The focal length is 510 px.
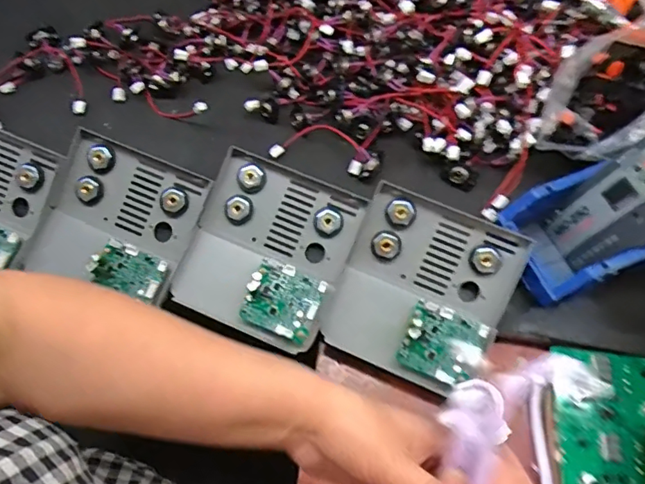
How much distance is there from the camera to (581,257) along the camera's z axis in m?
0.534

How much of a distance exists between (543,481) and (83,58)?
671mm

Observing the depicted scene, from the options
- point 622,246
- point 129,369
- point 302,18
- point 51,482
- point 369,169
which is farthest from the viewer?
point 302,18

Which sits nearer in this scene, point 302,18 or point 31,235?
point 31,235

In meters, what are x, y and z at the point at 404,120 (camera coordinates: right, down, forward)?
(0.093, -0.140, 0.603)

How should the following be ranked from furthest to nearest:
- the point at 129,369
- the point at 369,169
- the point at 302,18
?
the point at 302,18 > the point at 369,169 > the point at 129,369

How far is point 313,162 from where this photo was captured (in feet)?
2.127

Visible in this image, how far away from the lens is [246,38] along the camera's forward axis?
2.062 feet

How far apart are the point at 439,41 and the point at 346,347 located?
35.9cm

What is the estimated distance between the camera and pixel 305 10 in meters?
0.627

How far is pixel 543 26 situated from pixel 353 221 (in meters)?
0.308

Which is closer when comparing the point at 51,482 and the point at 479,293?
the point at 51,482

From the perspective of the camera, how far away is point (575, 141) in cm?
55.8

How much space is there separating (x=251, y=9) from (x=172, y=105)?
0.537ft

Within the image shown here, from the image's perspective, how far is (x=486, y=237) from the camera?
52.1 centimetres

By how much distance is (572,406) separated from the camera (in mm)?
499

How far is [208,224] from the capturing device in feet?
1.726

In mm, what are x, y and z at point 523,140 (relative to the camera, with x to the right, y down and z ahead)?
(215, -109, 571)

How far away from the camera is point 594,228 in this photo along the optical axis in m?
0.516

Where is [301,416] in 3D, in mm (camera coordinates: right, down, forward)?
(-12, 98, 289)

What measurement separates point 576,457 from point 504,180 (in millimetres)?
279

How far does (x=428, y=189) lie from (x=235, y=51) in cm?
29.0

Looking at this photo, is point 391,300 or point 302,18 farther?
point 302,18
